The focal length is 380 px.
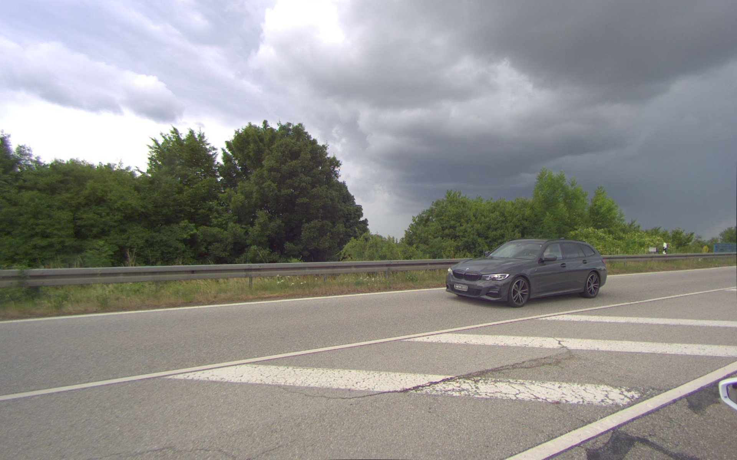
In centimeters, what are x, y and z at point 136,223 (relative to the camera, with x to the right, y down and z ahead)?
(-1044, -40, 1685)

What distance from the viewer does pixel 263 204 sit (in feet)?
68.5

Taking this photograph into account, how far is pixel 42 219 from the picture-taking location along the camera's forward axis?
556 inches

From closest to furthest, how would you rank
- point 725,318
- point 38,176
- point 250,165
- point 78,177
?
1. point 725,318
2. point 38,176
3. point 78,177
4. point 250,165

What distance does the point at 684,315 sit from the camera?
23.9ft

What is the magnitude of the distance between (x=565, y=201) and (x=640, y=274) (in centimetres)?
665

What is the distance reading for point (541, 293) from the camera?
8724 mm

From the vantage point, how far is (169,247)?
1755 cm

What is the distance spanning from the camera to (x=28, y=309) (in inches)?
257

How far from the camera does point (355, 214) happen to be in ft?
133

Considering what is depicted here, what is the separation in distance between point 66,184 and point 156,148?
5.26 m

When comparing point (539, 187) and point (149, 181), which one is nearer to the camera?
point (149, 181)

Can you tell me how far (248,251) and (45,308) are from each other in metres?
11.5

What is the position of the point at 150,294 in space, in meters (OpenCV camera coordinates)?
(-4.58, 1.23, 7.83)

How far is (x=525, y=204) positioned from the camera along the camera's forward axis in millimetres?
20935

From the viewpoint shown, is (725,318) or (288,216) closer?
(725,318)

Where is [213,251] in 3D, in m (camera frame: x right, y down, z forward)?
(-7.74, 0.87, 18.50)

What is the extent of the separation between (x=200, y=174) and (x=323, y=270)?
597 inches

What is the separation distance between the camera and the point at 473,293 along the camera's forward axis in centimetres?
956

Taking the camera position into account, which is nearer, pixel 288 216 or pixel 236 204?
pixel 236 204

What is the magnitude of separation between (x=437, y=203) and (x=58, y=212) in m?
18.1

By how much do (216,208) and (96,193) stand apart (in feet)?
17.1

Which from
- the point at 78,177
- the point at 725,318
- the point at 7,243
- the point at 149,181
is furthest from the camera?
the point at 149,181
